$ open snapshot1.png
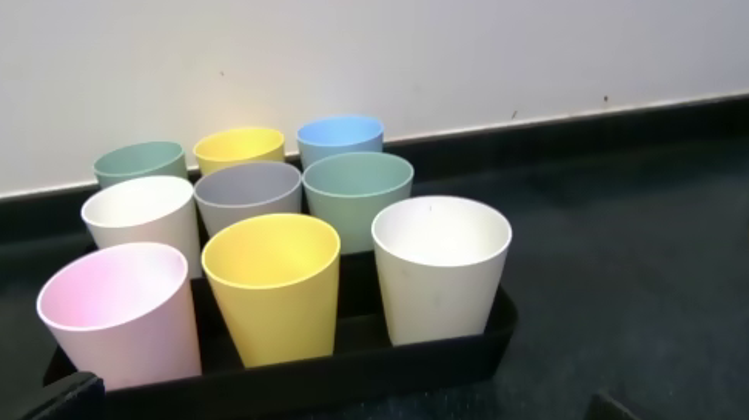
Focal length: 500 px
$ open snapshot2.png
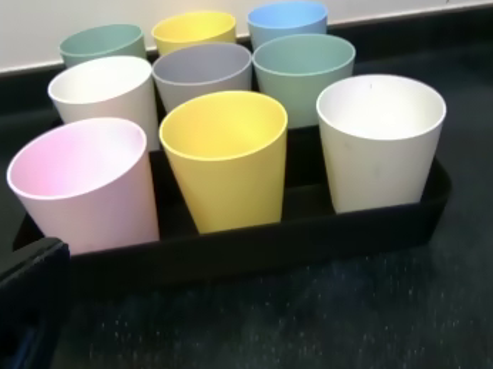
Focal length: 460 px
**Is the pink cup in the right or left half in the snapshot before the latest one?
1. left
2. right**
1. left

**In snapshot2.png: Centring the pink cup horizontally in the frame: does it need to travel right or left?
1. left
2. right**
2. right

